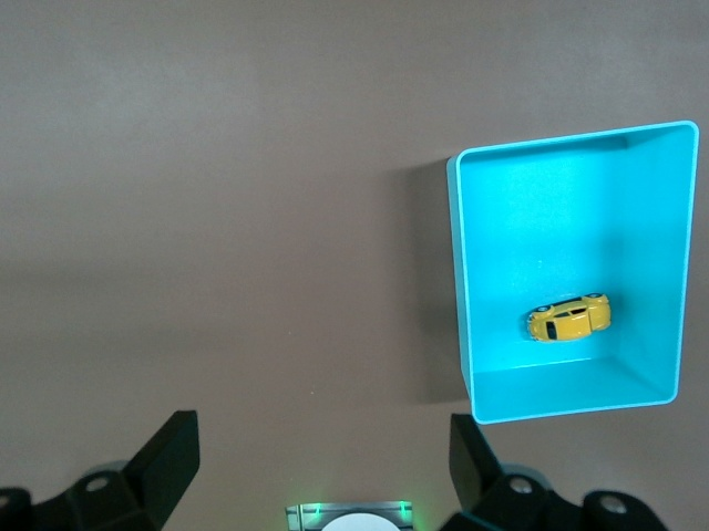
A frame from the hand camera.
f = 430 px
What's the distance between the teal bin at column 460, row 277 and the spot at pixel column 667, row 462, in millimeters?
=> roughly 475 millimeters
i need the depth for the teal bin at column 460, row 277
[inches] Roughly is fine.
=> roughly 20 inches
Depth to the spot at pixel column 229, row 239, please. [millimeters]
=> roughly 554 millimeters
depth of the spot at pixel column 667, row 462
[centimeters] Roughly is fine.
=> roughly 64 centimeters
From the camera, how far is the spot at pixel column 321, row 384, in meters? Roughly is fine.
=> roughly 0.61 meters
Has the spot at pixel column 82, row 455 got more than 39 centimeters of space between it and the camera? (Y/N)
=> Y
